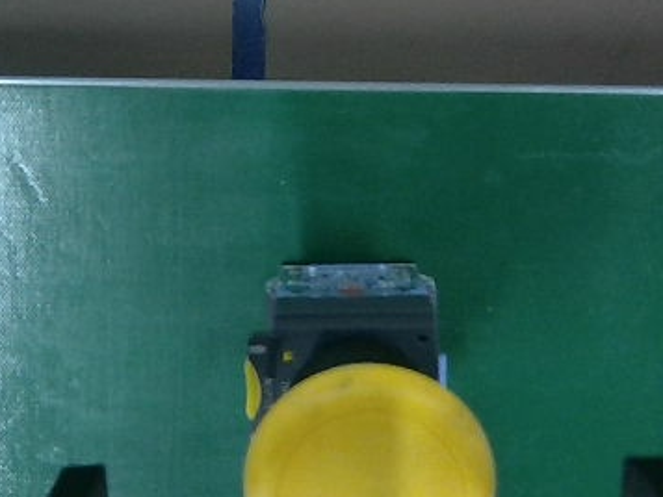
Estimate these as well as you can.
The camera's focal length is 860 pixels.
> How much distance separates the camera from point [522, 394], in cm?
20.8 cm
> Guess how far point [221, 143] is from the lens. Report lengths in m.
0.194 m
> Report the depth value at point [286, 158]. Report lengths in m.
0.195 m
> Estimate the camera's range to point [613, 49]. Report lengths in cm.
26.4 cm
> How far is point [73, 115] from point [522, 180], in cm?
10.3 cm
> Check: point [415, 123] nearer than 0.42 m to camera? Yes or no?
yes
